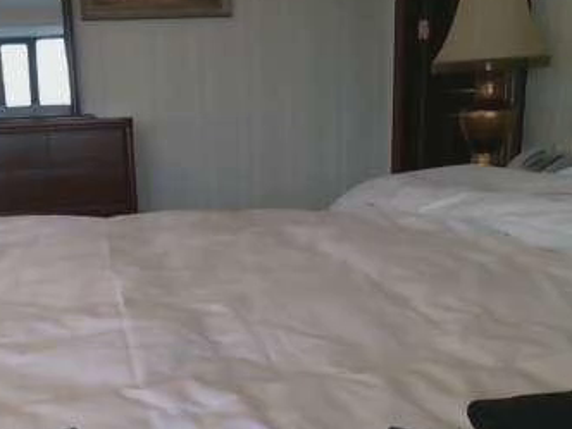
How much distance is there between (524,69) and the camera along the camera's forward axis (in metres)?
2.991

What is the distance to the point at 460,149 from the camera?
4.112m

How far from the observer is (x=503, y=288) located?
0.984 m

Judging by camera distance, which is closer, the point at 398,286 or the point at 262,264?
the point at 398,286

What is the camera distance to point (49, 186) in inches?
122.52

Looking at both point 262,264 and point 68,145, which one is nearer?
point 262,264

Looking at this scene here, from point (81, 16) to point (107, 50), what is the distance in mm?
212

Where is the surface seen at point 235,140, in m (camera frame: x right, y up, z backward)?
(-0.293, 0.409, -3.878)

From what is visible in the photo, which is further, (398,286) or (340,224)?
(340,224)

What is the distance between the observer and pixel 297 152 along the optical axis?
157.71 inches

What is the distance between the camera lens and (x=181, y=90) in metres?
3.745

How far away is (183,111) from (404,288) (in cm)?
295.3

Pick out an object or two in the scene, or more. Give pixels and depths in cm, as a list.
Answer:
- dresser (7,173): 304.3 cm

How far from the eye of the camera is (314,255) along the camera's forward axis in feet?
3.873

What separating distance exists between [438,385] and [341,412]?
12.2 cm

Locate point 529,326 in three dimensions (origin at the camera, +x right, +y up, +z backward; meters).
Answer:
(0.287, -0.135, -0.839)

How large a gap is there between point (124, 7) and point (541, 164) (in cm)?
221.0

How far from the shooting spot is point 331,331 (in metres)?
0.801
